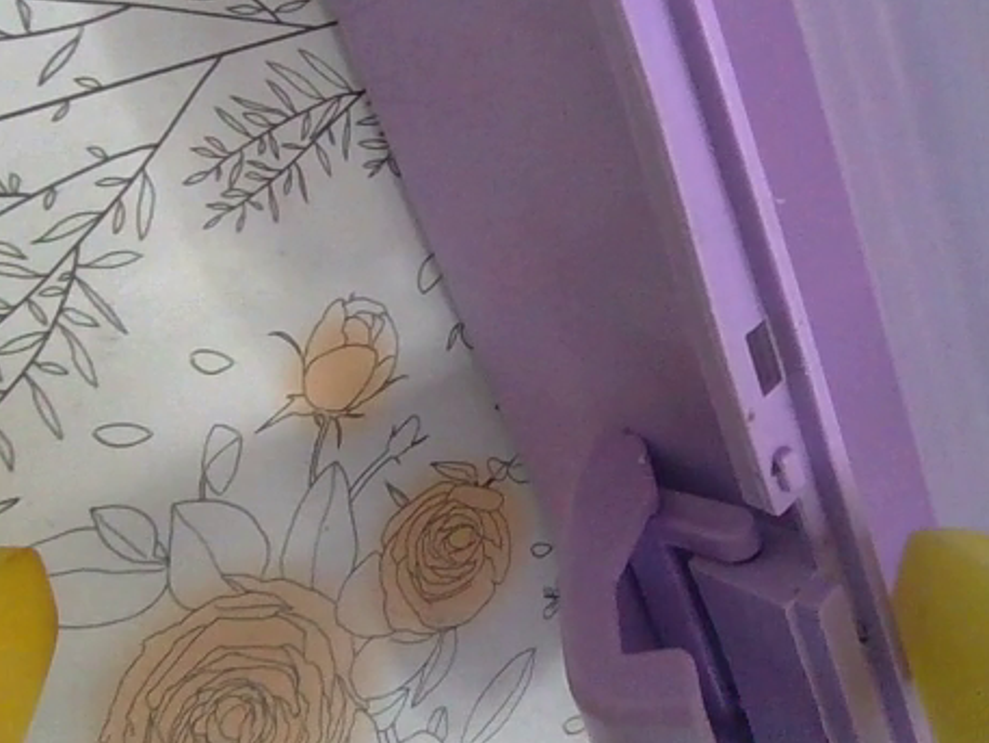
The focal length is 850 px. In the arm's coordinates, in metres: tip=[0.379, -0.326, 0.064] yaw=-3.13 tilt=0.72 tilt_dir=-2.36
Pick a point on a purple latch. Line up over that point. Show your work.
Purple latch: pixel (654, 618)
Where the gripper would land: (471, 580)
Error right in the picture ≈ 0.019 m
Error up in the picture ≈ -0.005 m
Picture right, in the arm's axes = (cos(yaw), sin(yaw)) = (cos(-3.13), sin(-3.13)) = (-1.000, -0.012)
Picture up, in the arm's axes = (-sin(yaw), cos(yaw)) = (0.012, -1.000)
Move = error right × picture right + error up × picture up = 0.019 × (-1.000, -0.012) + (-0.005) × (0.012, -1.000) = (-0.019, 0.005) m
Target = tip + move = (0.379, -0.326) + (-0.019, 0.005) = (0.360, -0.321) m
Distance to move = √((-0.019)² + 0.005²) = 0.01965 m
Lined up already (within 0.02 m)? 0.01965 < 0.02, so yes
